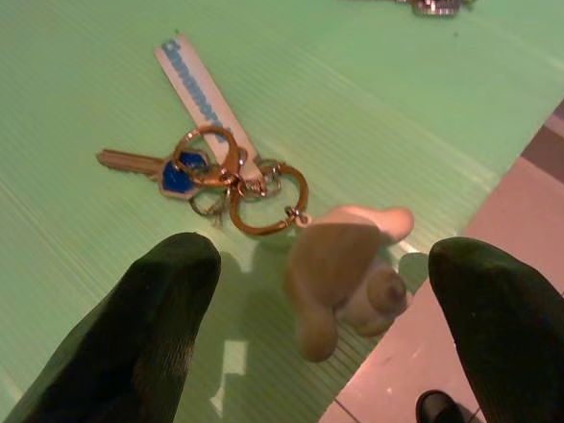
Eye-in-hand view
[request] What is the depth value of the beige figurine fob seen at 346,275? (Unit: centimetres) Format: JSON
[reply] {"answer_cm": 12.3}
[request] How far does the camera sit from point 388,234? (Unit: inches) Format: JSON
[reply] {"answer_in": 5.2}
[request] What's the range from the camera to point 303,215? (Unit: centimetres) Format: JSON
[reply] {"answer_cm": 15.4}
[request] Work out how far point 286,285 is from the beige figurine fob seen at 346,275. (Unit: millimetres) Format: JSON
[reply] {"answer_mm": 20}
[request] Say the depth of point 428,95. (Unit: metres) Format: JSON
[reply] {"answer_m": 0.176}
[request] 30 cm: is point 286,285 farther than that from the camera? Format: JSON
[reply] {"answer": false}
